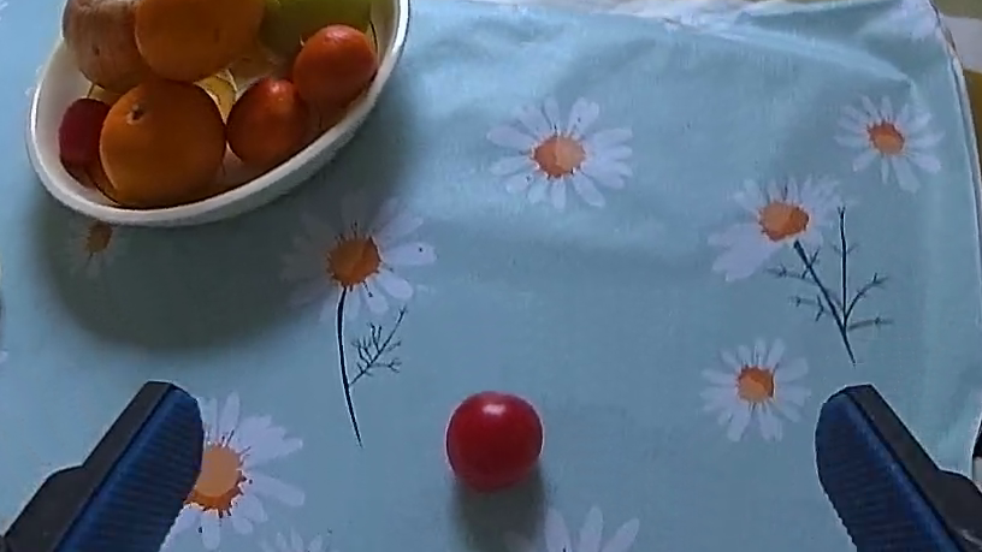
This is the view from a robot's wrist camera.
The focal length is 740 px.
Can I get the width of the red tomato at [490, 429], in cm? About 3.1 cm across.
